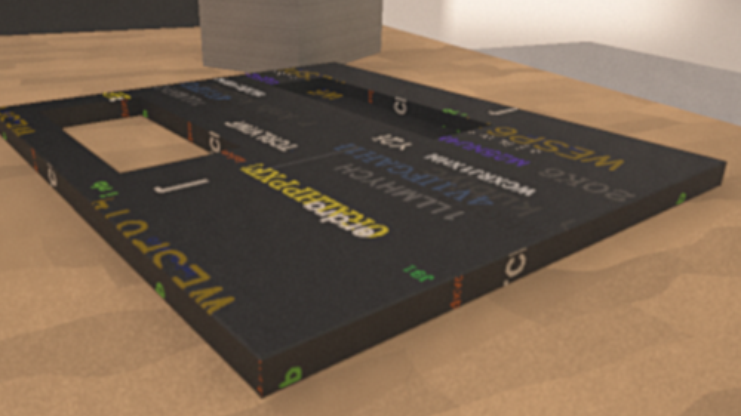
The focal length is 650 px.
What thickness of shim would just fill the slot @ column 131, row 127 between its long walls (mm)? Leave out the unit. 44
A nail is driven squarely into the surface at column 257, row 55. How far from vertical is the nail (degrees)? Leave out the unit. 90
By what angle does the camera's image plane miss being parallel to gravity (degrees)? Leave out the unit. 23
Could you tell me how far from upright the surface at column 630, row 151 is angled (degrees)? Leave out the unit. 90
